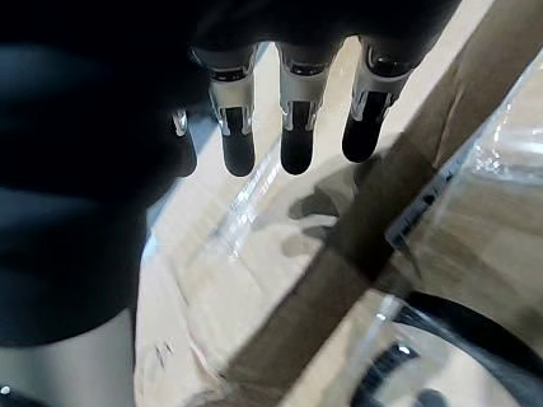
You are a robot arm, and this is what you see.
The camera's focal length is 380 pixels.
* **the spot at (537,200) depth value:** 12 cm
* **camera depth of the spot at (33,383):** 7 cm
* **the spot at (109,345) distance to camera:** 7 cm
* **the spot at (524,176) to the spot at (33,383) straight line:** 15 cm
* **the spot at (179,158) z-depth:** 6 cm
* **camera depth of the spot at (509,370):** 11 cm
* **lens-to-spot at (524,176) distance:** 13 cm
